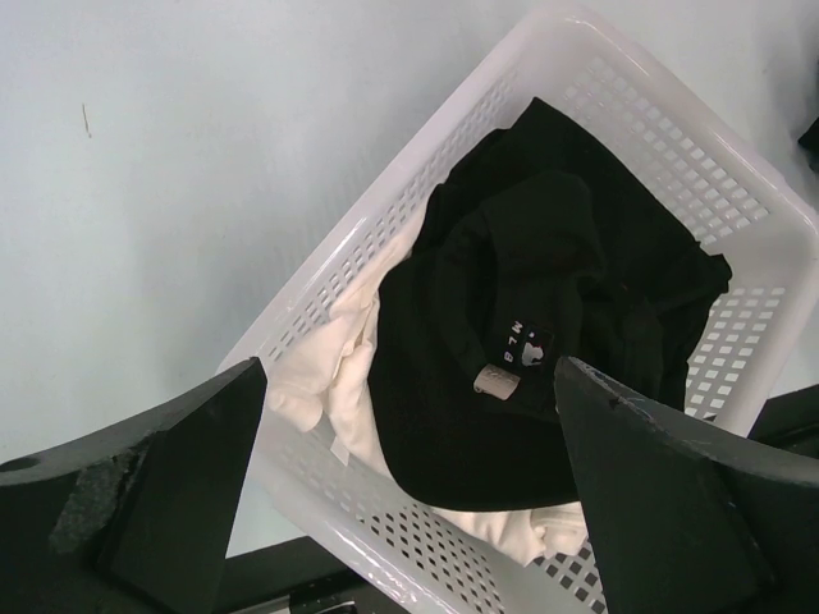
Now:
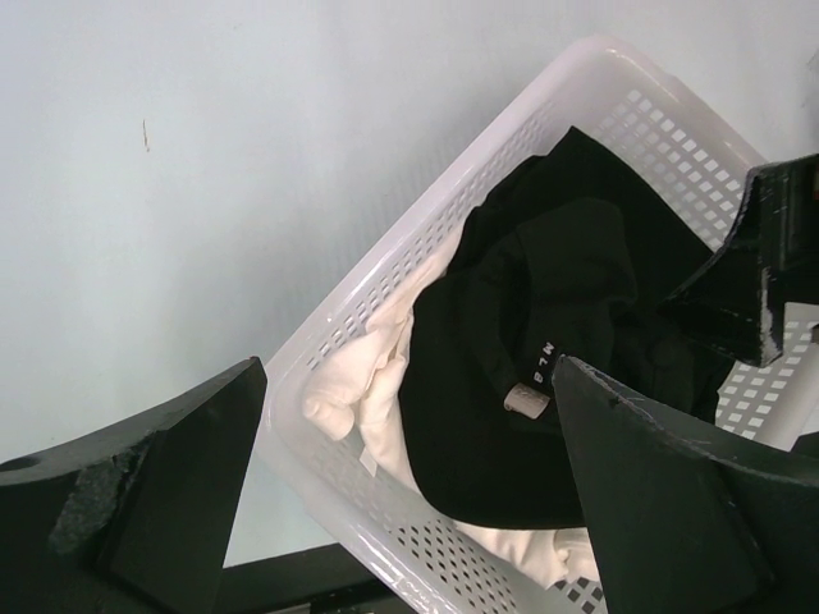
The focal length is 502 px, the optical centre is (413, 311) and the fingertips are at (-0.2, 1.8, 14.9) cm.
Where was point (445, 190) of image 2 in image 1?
[405, 167]
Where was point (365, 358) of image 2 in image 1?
[330, 346]
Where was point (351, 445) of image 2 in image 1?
[321, 435]
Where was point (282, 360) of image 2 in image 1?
[242, 351]
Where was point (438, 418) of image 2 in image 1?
[409, 404]
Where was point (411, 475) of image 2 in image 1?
[384, 462]
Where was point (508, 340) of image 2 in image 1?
[476, 321]
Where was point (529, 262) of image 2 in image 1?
[494, 240]
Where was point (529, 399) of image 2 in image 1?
[499, 380]
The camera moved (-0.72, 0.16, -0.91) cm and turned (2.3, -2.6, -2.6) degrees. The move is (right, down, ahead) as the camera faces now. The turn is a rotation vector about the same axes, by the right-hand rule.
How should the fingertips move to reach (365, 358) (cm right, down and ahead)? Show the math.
Match in image 1: (330, 346)
Lens distortion: small
With the camera's turn undone = (330, 346) rotated by (-2.3, 2.6, 2.6) degrees = (351, 363)
Shift in x = 351 − 365 = -14 px
Pixels from centre = 351 − 413 = -62 px
Depth = (focal length × move right − pixels from centre × move ahead) ÷ shift = (502 × (-0.72) − (-62) × (-0.91)) ÷ (-14) = (-361.44 − 56.42) ÷ (-14) = -417.86 ÷ (-14) = 29.8 cm
Right of the camera = (x − centre x) × depth ÷ focal length = (365 − 413) × 29.8 ÷ 502 = -2.8 cm
Down from the camera = (y − centre y) × depth ÷ focal length = (358 − 311) × 29.8 ÷ 502 = 2.8 cm
Offset = (right, down, depth) − fingertips = (-2.8, 2.8, 29.8) − (-0.2, 1.8, 14.9) = (-2.6, 1.0, 14.9) cm
Would the fingertips close on that exact spot? no
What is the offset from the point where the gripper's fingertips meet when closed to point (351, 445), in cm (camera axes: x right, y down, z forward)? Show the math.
Match in image 1: (321, 435)
Lens distortion: small
With the camera's turn undone = (321, 435) rotated by (-2.3, 2.6, 2.6) degrees = (338, 452)
Shift in x = 338 − 351 = -13 px
Pixels from centre = 338 − 413 = -75 px
Depth = (focal length × move right − pixels from centre × move ahead) ÷ shift = (502 × (-0.72) − (-75) × (-0.91)) ÷ (-13) = (-361.44 − 68.25) ÷ (-13) = -429.69 ÷ (-13) = 33.1 cm
Right of the camera = (x − centre x) × depth ÷ focal length = (351 − 413) × 33.1 ÷ 502 = -4.1 cm
Down from the camera = (y − centre y) × depth ÷ focal length = (445 − 311) × 33.1 ÷ 502 = 8.8 cm
Offset = (right, down, depth) − fingertips = (-4.1, 8.8, 33.1) − (-0.2, 1.8, 14.9) = (-3.9, 7.0, 18.2) cm
Would the fingertips close on that exact spot? no
